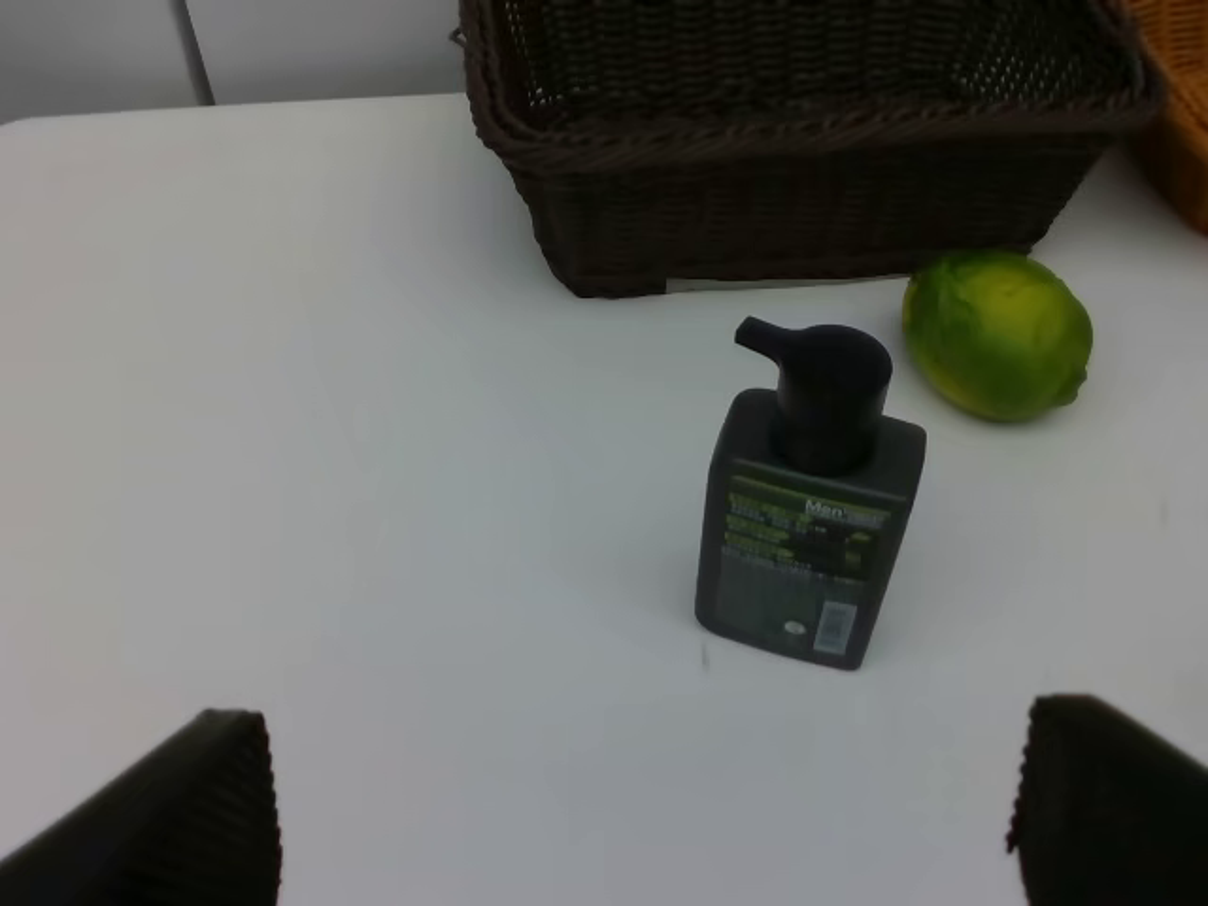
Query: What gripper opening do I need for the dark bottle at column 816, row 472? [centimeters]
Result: The true width of the dark bottle at column 816, row 472 is 6.1 cm.
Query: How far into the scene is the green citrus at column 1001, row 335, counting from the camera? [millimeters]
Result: Looking through the camera, the green citrus at column 1001, row 335 is about 460 mm away.
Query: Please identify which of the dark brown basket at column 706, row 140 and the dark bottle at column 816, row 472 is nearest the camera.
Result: Comparing how far the dark brown basket at column 706, row 140 and the dark bottle at column 816, row 472 are from the camera, the nearer is the dark bottle.
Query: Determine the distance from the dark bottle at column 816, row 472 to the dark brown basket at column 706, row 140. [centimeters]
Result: Going straight from the dark bottle at column 816, row 472 to the dark brown basket at column 706, row 140 covers 17.4 cm.
